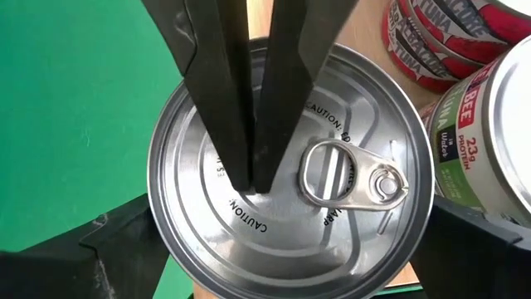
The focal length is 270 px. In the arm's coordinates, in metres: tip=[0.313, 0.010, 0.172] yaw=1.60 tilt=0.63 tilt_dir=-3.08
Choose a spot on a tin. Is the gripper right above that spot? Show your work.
Tin: at (260, 245)
Going straight down, the gripper lands at: (290, 195)
Offset right in the image ≈ -0.012 m
Offset up in the image ≈ -0.018 m
Image right, in the arm's axes = (cos(yaw), sin(yaw)) = (cos(1.60), sin(1.60)) = (-0.029, 1.000)
Image up, in the arm's axes = (-sin(yaw), cos(yaw)) = (-1.000, -0.029)
Move = offset right × image right + offset up × image up = -0.012 × (-0.029, 1.000) + (-0.018) × (-1.000, -0.029) = (0.018, -0.011) m
Goal = tip + move = (0.313, 0.010) + (0.018, -0.011) = (0.331, -0.001) m
Length of the move = √(0.018² + (-0.011)²) = 0.021 m
Lined up (within 0.02 m)? 0.021 ≥ 0.02, so no
